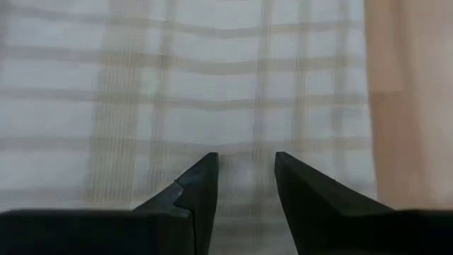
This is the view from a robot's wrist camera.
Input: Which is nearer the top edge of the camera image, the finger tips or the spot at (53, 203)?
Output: the finger tips
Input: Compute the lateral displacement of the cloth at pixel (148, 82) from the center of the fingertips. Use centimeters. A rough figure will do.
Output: 5 cm left
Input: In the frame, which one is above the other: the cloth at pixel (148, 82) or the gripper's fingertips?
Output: the cloth at pixel (148, 82)
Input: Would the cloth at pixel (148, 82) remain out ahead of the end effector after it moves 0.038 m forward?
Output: no
